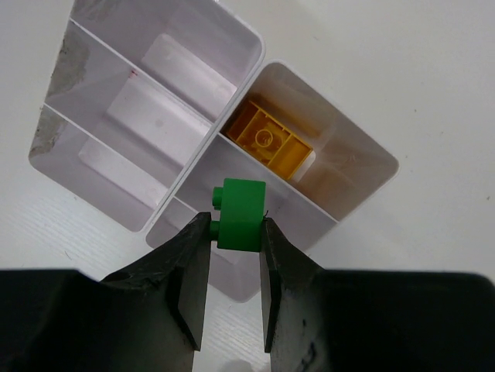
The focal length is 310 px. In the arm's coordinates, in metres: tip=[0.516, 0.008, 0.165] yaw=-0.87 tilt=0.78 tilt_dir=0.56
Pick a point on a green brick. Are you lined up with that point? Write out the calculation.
Green brick: pixel (241, 213)
Going straight down, the gripper lands at: (235, 222)
Gap right in the image ≈ 0.003 m
Gap up in the image ≈ 0.004 m
Image right, in the arm's axes = (cos(yaw), sin(yaw)) = (cos(-0.87), sin(-0.87)) = (0.645, -0.764)
Image up, in the arm's axes = (-sin(yaw), cos(yaw)) = (0.764, 0.645)
Move = gap right × image right + gap up × image up = 0.003 × (0.645, -0.764) + 0.004 × (0.764, 0.645) = (0.005, 0.000) m
Target = tip + move = (0.516, 0.008) + (0.005, 0.000) = (0.521, 0.008) m
Length of the move = √(0.005² + 0.000²) = 0.005 m
Lined up (within 0.02 m)? 0.005 < 0.02, so yes
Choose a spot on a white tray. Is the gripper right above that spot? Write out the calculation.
White tray: pixel (259, 43)
Going straight down, the gripper lands at: (235, 222)
Gap right in the image ≈ 0.012 m
Gap up in the image ≈ 0.088 m
Image right, in the arm's axes = (cos(yaw), sin(yaw)) = (cos(-0.87), sin(-0.87)) = (0.645, -0.764)
Image up, in the arm's axes = (-sin(yaw), cos(yaw)) = (0.764, 0.645)
Move = gap right × image right + gap up × image up = 0.012 × (0.645, -0.764) + 0.088 × (0.764, 0.645) = (0.075, 0.048) m
Target = tip + move = (0.516, 0.008) + (0.075, 0.048) = (0.591, 0.056) m
Length of the move = √(0.075² + 0.048²) = 0.089 m
Lined up (within 0.02 m)? 0.089 ≥ 0.02, so no
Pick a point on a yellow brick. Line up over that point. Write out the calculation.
Yellow brick: pixel (271, 142)
Going straight down, the gripper lands at: (235, 222)
Gap right in the image ≈ 0.034 m
Gap up in the image ≈ 0.042 m
Image right, in the arm's axes = (cos(yaw), sin(yaw)) = (cos(-0.87), sin(-0.87)) = (0.645, -0.764)
Image up, in the arm's axes = (-sin(yaw), cos(yaw)) = (0.764, 0.645)
Move = gap right × image right + gap up × image up = 0.034 × (0.645, -0.764) + 0.042 × (0.764, 0.645) = (0.054, 0.001) m
Target = tip + move = (0.516, 0.008) + (0.054, 0.001) = (0.570, 0.009) m
Length of the move = √(0.054² + 0.001²) = 0.054 m
Already lined up (within 0.02 m)? 0.054 ≥ 0.02, so no
